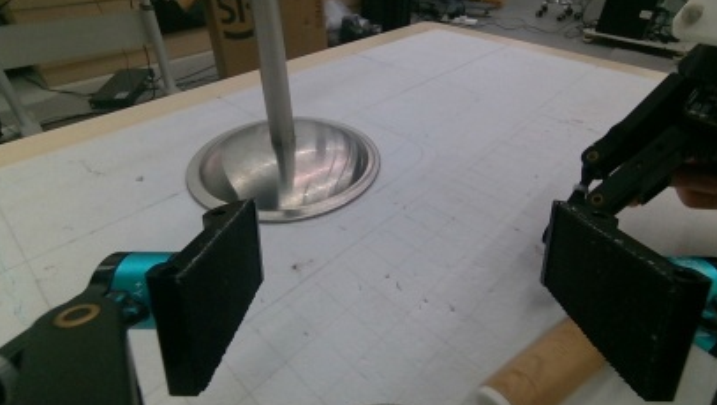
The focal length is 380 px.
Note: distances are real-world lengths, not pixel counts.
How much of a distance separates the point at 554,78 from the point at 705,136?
333 mm

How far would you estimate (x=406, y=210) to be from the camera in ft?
0.854

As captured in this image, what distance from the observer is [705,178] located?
0.183 meters

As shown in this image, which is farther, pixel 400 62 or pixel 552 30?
pixel 552 30

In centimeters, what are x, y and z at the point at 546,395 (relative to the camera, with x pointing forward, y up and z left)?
(14.9, -7.6, -7.4)

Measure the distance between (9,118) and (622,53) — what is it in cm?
353.9

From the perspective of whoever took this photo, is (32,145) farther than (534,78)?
No

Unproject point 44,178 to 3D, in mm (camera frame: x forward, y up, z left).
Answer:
(286, 18, 235)

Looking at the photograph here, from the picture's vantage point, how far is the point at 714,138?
0.522ft

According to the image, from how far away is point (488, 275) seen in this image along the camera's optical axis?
0.701 feet

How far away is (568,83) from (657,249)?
278 millimetres

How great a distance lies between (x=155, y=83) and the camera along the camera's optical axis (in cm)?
197.8

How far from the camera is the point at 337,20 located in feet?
7.824

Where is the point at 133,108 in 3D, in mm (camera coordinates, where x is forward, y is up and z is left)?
(403, 100, 238)

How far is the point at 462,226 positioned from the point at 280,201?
0.122 m

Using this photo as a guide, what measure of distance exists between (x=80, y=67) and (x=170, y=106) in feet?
7.078

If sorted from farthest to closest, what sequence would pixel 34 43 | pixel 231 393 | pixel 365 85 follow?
pixel 34 43 → pixel 365 85 → pixel 231 393

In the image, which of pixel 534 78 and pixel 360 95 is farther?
pixel 534 78

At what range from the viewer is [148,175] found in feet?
0.949

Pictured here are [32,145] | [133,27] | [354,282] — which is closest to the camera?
[354,282]

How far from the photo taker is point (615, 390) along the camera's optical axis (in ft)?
0.530

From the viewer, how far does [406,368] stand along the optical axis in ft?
0.552

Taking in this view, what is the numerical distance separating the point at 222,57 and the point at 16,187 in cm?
163.4
